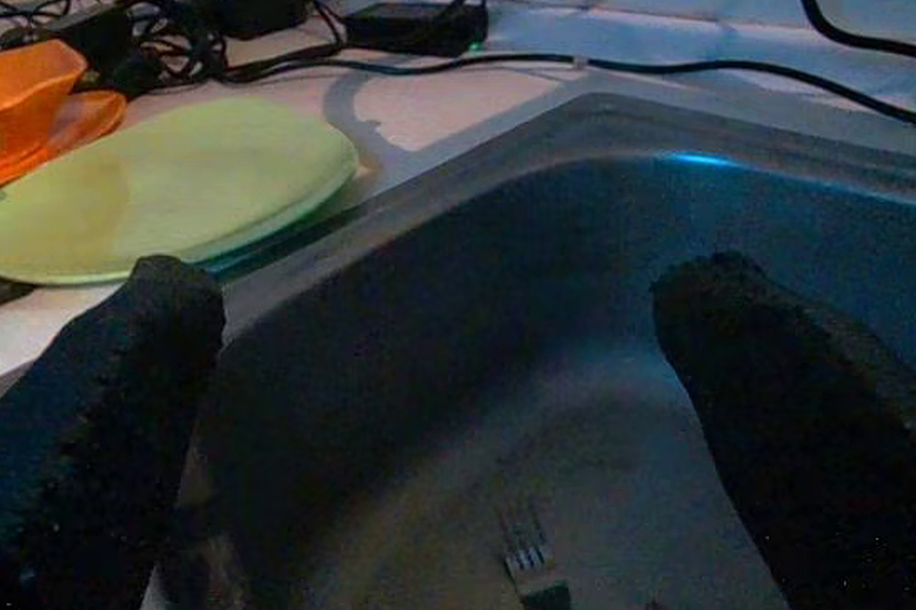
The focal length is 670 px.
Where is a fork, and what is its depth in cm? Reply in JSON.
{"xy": [540, 587], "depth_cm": 35.8}
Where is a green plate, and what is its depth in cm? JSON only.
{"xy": [203, 179], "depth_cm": 43.9}
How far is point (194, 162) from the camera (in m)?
0.47
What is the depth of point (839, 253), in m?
0.34
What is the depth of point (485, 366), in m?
0.43
